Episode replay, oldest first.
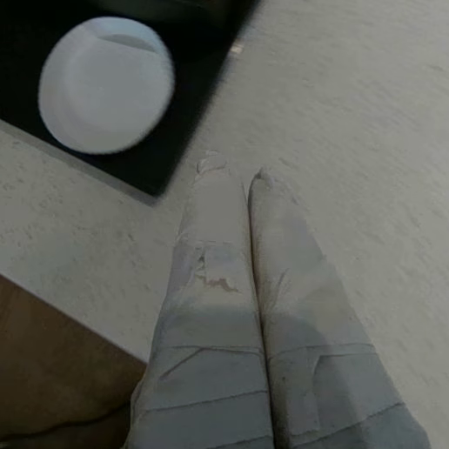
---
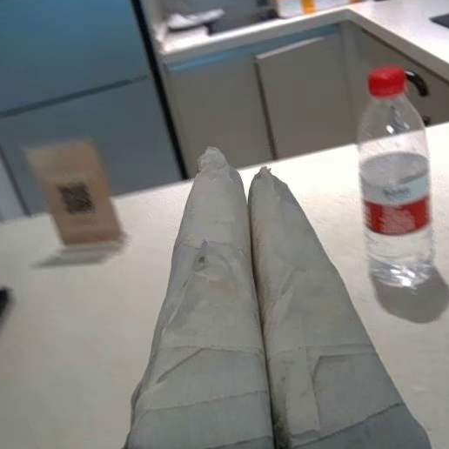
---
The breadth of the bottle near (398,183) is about 0.064 metres.
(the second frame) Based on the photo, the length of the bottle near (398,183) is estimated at 0.215 metres.
